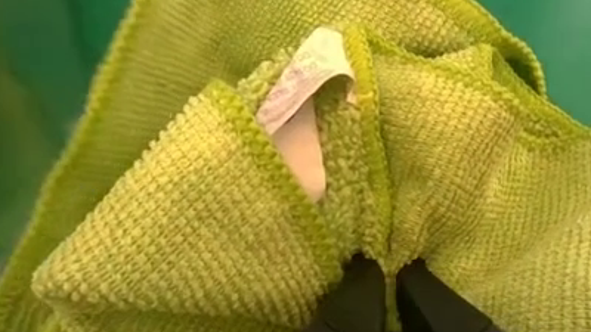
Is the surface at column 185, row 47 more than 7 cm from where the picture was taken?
yes
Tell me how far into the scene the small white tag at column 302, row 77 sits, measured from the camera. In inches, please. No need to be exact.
4 in
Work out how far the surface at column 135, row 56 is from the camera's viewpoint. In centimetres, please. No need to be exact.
12 cm
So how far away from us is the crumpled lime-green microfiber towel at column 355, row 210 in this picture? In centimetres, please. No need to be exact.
10 cm
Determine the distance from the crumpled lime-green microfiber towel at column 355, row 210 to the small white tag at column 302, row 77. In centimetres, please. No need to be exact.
3 cm
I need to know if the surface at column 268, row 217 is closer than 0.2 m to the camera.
yes
